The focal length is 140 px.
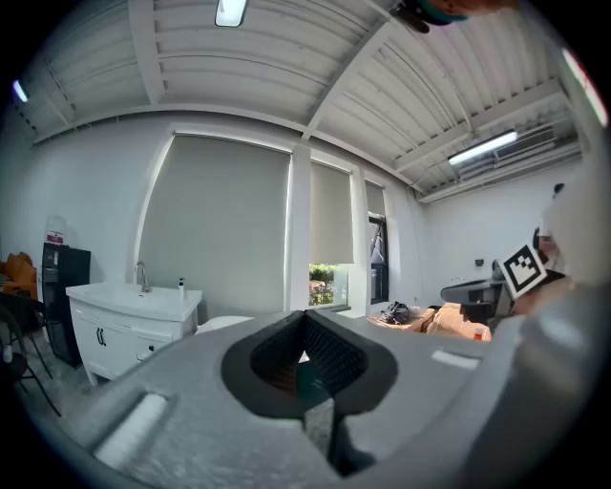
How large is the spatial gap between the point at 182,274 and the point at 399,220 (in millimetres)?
3188

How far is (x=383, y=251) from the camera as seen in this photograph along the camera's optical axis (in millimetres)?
2445

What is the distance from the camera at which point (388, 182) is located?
2.387 m

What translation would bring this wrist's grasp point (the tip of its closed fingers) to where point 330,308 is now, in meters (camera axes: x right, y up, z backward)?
(0.363, -0.908, -1.830)

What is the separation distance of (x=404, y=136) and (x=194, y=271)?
3.172 meters

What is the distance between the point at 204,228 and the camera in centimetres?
125.5

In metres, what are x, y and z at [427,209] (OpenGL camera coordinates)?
(2.991, 0.771, -2.863)

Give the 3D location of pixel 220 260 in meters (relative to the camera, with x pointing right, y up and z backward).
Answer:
(-0.827, -0.187, -1.282)

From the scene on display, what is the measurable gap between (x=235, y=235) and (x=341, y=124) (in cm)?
194.2

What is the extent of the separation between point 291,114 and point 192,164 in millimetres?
1311

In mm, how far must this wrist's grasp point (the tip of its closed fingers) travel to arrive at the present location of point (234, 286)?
1439

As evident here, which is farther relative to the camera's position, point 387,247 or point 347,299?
point 387,247

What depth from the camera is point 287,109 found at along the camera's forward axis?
138.6 centimetres

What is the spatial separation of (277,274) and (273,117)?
1.792m

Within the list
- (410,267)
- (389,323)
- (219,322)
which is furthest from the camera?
(410,267)

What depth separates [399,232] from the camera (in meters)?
2.261

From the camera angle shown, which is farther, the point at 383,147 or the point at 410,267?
the point at 410,267

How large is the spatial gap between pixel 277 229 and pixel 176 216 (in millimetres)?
1071

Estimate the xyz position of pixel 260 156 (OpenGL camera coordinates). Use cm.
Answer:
(-55.9, 106.4, -160.9)

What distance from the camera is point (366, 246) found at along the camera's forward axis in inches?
73.01

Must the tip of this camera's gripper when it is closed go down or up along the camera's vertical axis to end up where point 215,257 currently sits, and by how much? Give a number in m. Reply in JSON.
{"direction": "down", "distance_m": 0.105}

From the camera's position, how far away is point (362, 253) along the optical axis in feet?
6.215

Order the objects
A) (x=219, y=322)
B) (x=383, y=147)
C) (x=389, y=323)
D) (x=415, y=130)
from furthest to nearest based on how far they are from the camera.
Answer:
1. (x=383, y=147)
2. (x=415, y=130)
3. (x=389, y=323)
4. (x=219, y=322)

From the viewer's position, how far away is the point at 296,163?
161.9 cm

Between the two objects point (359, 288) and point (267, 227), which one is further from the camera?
point (359, 288)

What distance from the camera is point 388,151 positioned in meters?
1.996

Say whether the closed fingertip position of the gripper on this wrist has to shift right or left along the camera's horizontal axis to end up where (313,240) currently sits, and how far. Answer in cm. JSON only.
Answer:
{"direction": "right", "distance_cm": 9.8}
